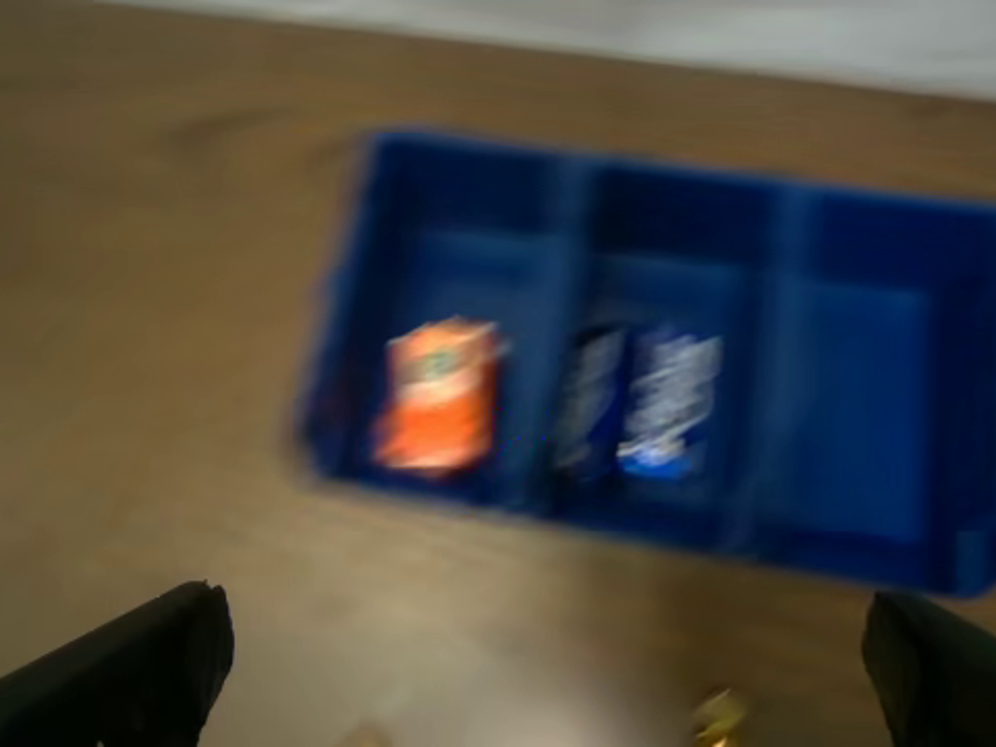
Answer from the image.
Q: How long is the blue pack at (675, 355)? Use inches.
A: 2.9 in
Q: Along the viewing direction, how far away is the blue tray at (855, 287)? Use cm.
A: 36.6 cm
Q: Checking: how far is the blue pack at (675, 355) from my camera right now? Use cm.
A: 33.5 cm
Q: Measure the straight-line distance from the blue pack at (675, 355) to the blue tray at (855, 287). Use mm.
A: 115 mm
